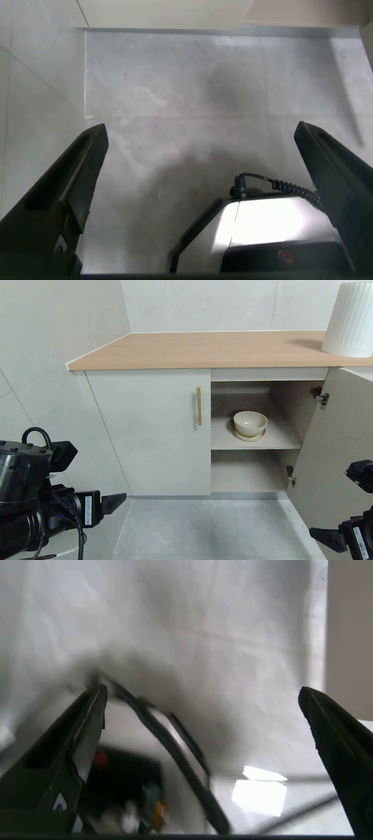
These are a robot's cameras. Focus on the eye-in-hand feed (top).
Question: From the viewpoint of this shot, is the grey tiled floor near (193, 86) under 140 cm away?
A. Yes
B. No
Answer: A. Yes

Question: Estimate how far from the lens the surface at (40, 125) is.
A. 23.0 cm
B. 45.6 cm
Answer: B. 45.6 cm

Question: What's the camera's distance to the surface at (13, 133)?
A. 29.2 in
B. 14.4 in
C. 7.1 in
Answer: B. 14.4 in

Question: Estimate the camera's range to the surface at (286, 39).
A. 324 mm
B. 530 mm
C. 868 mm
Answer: C. 868 mm

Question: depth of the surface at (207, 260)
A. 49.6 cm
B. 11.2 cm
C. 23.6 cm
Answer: A. 49.6 cm

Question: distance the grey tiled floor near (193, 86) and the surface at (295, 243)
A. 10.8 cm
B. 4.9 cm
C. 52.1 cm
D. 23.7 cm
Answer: C. 52.1 cm

